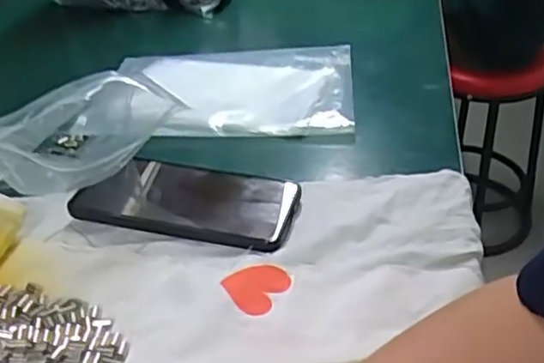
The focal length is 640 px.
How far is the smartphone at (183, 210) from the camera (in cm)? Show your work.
Opposite edges: (74, 193), (289, 229)
True size across the line of sight: about 16.5 cm
Size in pixels = sqrt((289 - 74)^2 + (229 - 193)^2) = 218 px
Depth = focal length * true size / size in pixels = 640 * 16.5 / 218 = 48.4 cm
